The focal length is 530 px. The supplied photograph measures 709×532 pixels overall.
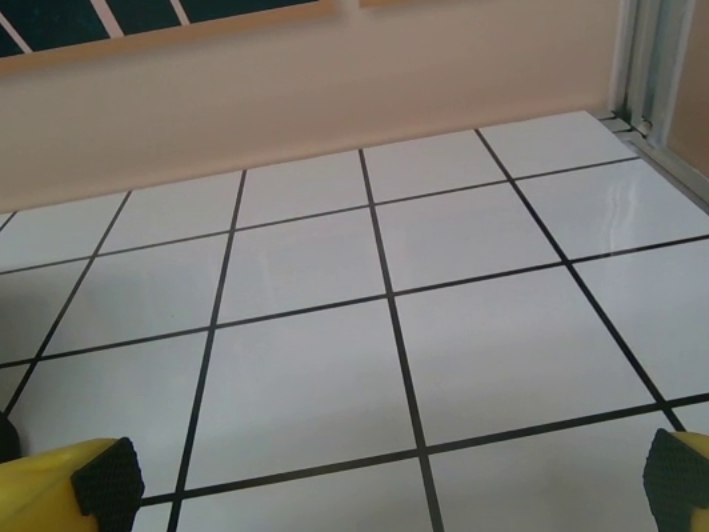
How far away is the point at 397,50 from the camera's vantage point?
1.459ft

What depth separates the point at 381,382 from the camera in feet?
0.797

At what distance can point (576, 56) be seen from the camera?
1.500ft

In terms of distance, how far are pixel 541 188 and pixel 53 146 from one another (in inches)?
16.18

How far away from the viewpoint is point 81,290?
1.141ft

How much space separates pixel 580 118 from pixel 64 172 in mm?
454

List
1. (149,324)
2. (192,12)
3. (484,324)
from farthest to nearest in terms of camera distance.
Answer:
(192,12) > (149,324) > (484,324)

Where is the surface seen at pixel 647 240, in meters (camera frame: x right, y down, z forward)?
(0.167, -0.014, 0.290)

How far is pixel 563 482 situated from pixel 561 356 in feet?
0.207

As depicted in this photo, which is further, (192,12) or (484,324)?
(192,12)

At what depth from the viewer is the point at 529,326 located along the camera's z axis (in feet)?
0.835

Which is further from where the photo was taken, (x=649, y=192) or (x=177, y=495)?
(x=649, y=192)

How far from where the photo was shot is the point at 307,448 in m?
0.221

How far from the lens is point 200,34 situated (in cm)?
42.8

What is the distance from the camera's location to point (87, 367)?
0.938 feet

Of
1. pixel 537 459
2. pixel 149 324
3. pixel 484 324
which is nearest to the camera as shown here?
pixel 537 459

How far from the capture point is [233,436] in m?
0.233

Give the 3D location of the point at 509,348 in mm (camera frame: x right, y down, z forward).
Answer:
(73, 39, 245)

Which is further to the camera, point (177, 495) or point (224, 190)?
point (224, 190)

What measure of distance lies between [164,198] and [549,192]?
299 mm

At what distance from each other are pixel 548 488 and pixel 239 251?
0.239 m

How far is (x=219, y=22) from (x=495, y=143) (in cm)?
24.1

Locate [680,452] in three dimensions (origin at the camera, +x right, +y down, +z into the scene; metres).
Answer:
(0.052, 0.030, 0.080)
